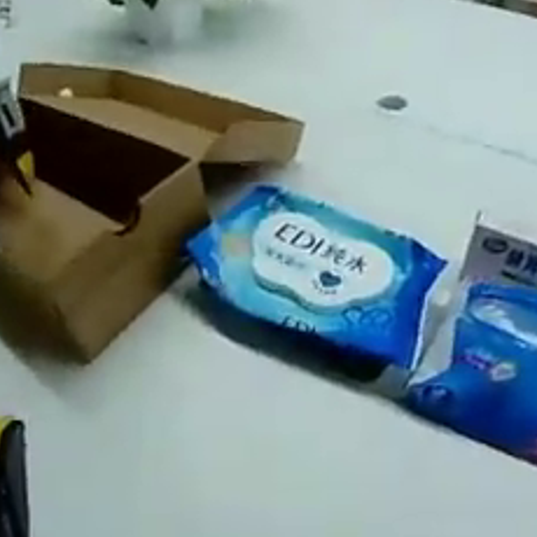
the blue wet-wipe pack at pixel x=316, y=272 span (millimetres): 173
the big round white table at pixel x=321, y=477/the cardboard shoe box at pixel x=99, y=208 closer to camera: big round white table
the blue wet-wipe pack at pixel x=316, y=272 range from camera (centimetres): 35
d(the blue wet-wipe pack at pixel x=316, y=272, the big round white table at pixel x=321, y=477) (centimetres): 14
